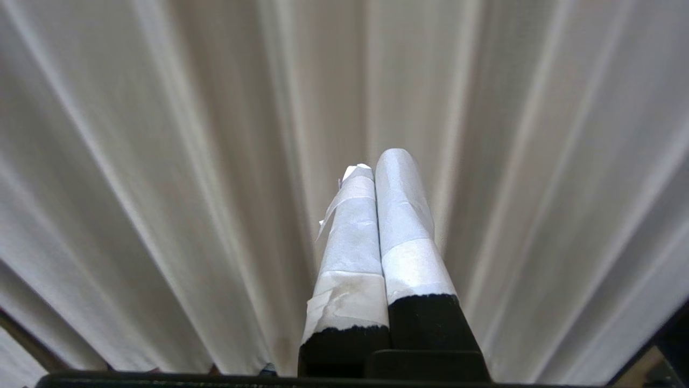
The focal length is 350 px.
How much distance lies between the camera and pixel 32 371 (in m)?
0.897

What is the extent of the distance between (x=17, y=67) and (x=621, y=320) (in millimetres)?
1169

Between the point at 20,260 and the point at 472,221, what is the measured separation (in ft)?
3.031

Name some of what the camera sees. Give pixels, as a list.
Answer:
- curtains [161,161]

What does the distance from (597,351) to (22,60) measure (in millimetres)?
1243

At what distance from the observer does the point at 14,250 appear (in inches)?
27.95

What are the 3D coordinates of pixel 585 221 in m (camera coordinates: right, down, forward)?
(0.421, 0.046, 0.605)

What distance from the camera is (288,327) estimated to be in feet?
2.688

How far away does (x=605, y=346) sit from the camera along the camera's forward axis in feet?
2.599

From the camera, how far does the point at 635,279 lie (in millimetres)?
643

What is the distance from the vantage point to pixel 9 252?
2.323 ft

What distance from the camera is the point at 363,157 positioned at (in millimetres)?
569

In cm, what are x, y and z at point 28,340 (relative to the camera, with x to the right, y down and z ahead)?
(-80.2, 36.5, 86.7)

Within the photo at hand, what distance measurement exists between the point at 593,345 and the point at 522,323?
171 mm

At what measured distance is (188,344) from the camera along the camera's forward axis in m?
0.923
